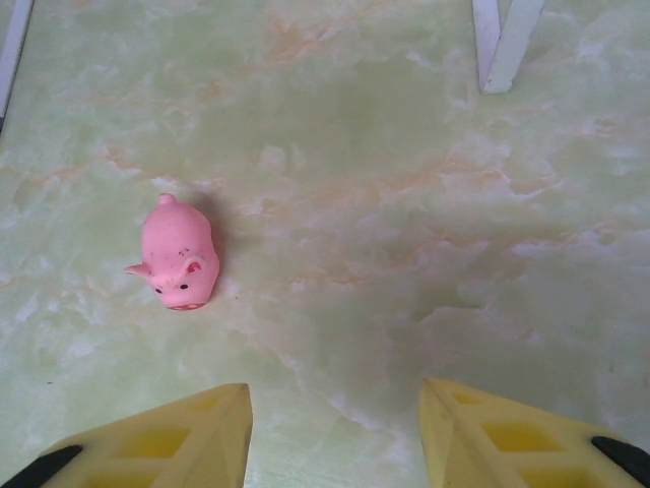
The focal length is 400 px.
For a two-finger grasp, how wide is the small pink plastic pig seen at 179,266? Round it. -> around 0.03 metres
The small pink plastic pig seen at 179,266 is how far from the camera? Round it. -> around 0.16 metres
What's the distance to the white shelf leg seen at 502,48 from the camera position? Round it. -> around 0.16 metres
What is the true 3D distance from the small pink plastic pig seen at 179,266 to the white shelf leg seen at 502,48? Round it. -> around 0.16 metres
